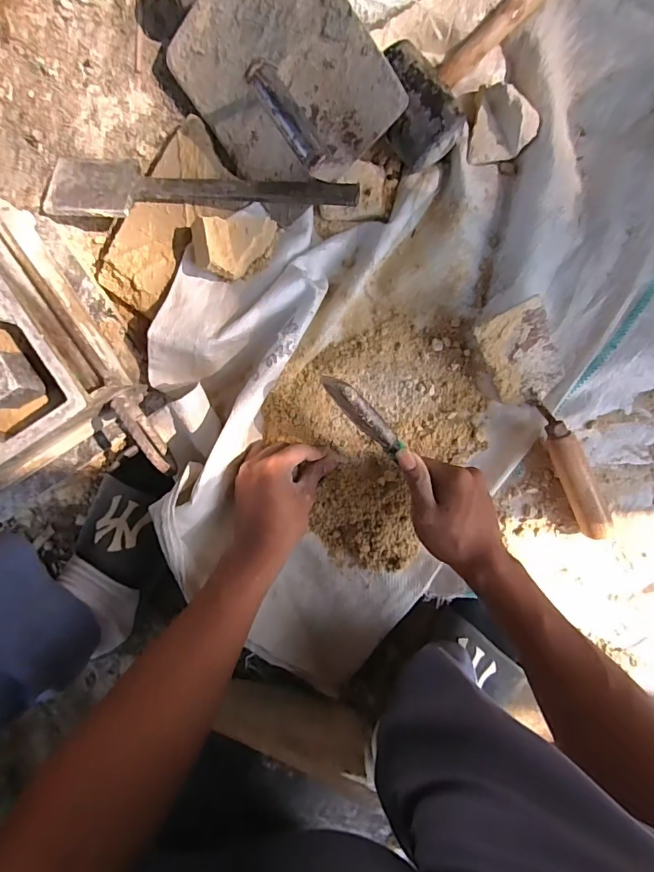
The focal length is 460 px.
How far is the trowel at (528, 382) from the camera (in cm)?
48.3
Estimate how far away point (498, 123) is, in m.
0.45
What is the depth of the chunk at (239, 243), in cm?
46.0
